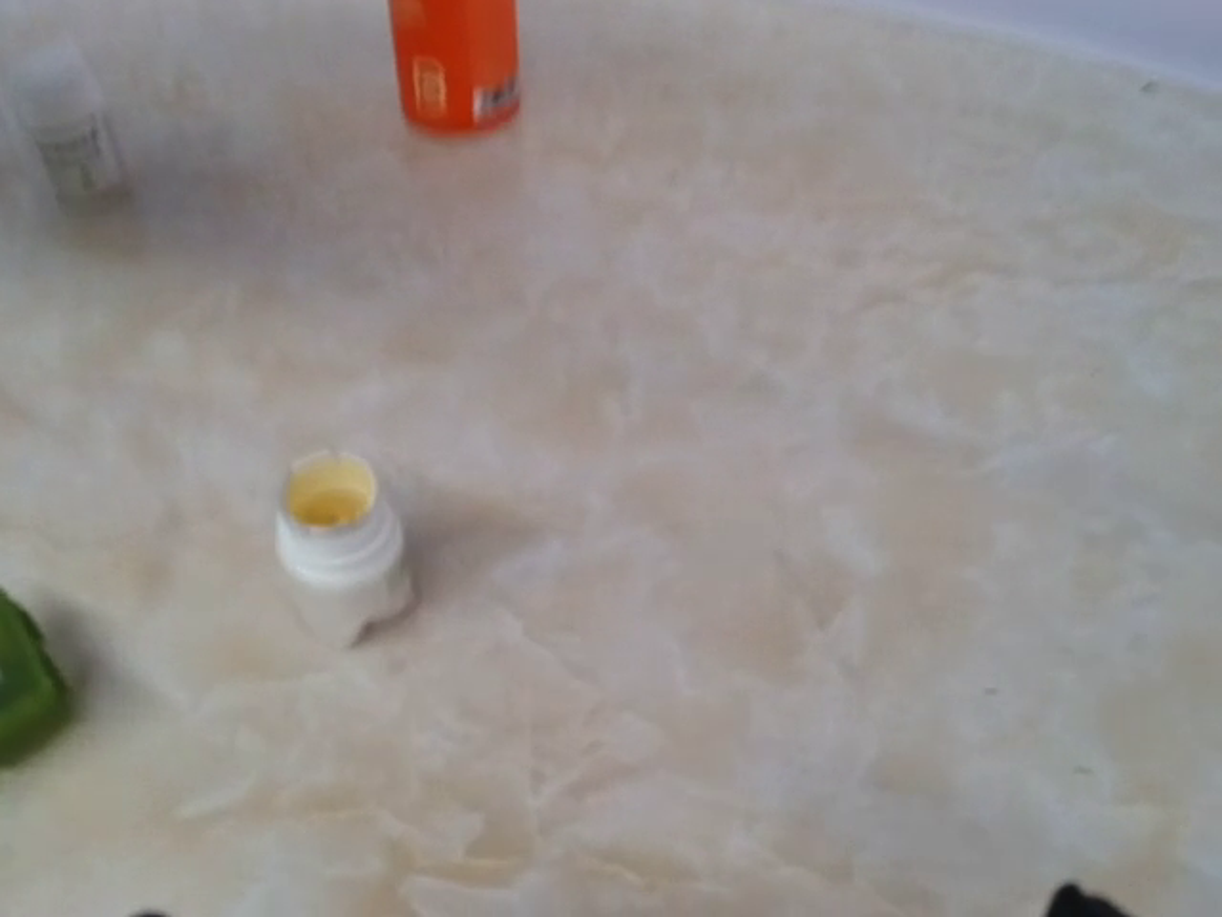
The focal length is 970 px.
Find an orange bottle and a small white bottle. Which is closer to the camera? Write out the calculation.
Orange bottle: pixel (455, 46), depth ~ 36.8 cm
Small white bottle: pixel (58, 94), depth ~ 33.4 cm
Compare the depths: 33.4 < 36.8
Answer: small white bottle
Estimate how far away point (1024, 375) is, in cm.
30.7
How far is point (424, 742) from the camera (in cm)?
22.0
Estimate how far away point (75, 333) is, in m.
0.316
